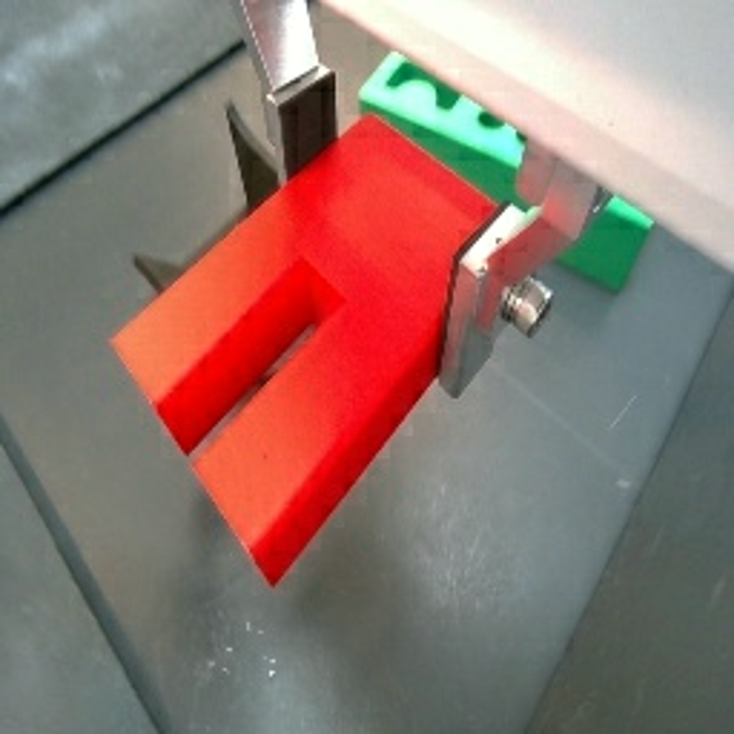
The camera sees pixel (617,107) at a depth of 6.2 cm.
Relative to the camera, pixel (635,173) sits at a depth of 6.3 cm.
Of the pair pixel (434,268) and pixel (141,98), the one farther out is pixel (141,98).
